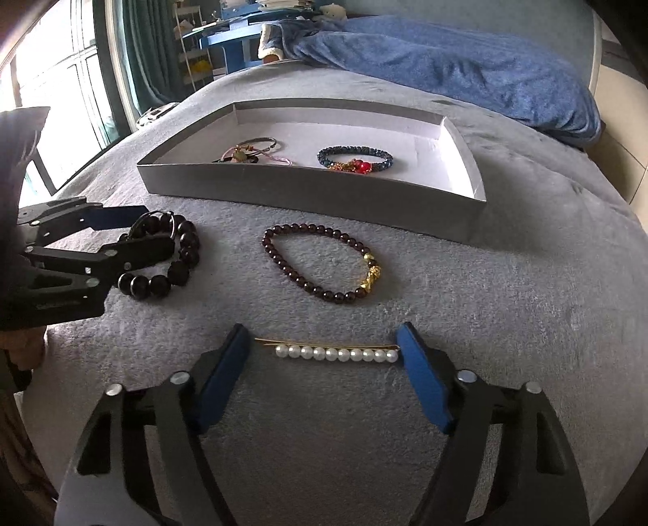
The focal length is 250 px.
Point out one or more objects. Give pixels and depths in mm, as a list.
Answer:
- grey bed cover (506,308): 117 mm
- grey tray (308,190): 155 mm
- pearl hair pin (336,354): 105 mm
- gold charm (374,273): 131 mm

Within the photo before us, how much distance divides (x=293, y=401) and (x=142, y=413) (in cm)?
6.1

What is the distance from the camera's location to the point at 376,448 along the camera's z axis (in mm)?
79

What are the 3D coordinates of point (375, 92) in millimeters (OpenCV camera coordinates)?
(119, -373, 435)

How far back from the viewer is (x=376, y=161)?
21.6 cm

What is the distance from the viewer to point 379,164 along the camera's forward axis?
20.1cm

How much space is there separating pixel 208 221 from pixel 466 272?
0.593 feet

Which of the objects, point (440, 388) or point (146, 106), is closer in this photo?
point (440, 388)

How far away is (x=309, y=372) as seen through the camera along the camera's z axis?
10.2 cm

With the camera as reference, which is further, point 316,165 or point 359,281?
point 316,165

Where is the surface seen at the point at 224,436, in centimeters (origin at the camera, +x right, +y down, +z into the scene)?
(-4.0, 7.1, 8.1)

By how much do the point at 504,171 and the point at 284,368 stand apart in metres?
0.324

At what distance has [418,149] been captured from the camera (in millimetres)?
236

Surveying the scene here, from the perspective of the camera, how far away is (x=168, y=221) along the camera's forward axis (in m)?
0.163

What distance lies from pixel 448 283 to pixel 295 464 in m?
0.122

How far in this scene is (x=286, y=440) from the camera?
0.082 metres

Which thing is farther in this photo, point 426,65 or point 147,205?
point 426,65

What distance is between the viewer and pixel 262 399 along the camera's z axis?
9.3 cm
